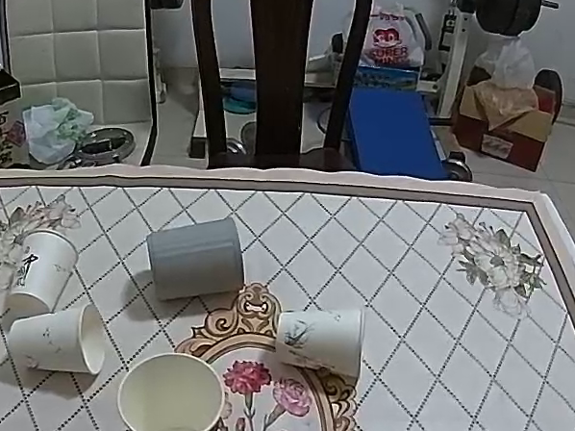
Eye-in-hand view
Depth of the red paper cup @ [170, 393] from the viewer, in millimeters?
Approximately 486 mm
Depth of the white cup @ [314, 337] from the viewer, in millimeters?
Approximately 581 mm
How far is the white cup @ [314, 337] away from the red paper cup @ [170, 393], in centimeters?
Approximately 16.5 cm
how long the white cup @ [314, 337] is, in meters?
Approximately 0.086 m
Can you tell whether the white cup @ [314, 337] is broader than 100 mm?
No
